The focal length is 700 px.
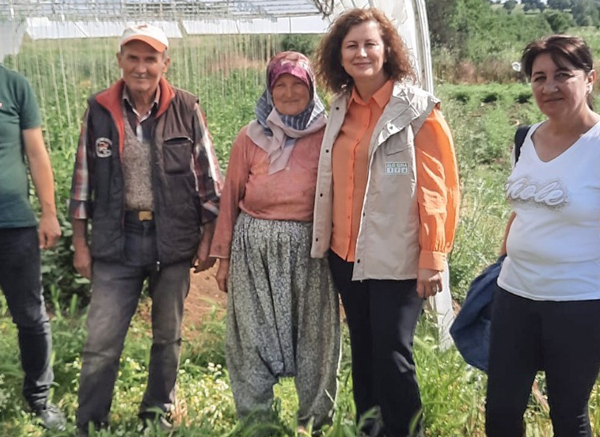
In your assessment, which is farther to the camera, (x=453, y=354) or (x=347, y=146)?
(x=453, y=354)

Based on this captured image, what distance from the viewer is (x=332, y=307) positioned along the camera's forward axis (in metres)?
2.85

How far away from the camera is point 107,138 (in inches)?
109

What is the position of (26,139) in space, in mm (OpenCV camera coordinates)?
(-1145, -330, 2889)

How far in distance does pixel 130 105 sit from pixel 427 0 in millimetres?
30945

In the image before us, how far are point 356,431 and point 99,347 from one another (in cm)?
110

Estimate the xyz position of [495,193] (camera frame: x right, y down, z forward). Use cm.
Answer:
(200, -26, 723)

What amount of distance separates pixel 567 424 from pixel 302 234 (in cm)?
114

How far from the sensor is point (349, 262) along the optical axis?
265 cm

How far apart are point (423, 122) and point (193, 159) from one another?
0.95 m

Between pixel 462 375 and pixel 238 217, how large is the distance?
123 centimetres

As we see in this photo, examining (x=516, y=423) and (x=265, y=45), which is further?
(x=265, y=45)

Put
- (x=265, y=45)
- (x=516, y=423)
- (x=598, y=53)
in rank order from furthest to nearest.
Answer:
(x=598, y=53) > (x=265, y=45) > (x=516, y=423)

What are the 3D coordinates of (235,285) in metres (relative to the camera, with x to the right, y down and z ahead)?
(-0.27, 0.27, 2.85)

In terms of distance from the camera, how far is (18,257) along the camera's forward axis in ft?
9.43

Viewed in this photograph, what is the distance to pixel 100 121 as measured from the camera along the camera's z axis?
9.09 feet

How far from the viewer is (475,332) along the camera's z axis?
8.62 ft

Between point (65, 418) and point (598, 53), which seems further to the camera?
point (598, 53)

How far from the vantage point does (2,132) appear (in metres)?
2.79

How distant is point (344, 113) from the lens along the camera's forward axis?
2.66 meters

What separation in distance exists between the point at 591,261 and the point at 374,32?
1091 mm

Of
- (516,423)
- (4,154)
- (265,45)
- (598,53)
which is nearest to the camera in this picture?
(516,423)

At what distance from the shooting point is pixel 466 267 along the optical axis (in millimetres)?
4891
